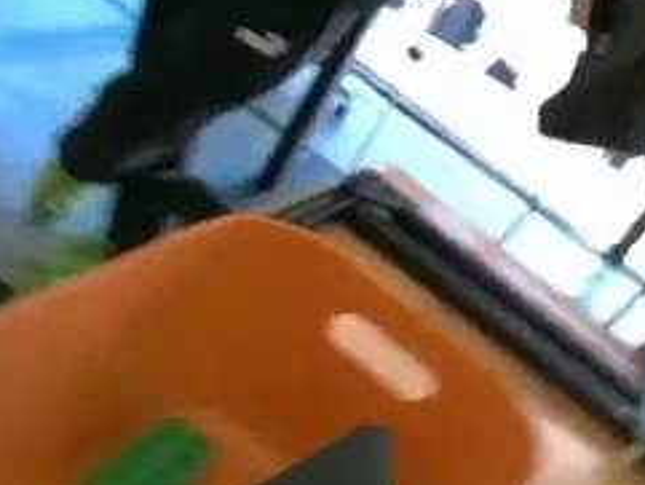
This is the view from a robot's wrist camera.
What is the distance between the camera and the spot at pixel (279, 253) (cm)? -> 42.1 cm
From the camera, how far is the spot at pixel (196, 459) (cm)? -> 40.7 cm
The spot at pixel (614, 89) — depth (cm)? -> 37.4 cm
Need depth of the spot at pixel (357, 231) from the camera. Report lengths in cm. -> 70.1 cm
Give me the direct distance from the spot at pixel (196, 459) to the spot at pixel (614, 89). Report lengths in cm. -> 25.1 cm
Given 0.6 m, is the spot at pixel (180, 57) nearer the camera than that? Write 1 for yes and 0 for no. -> 0
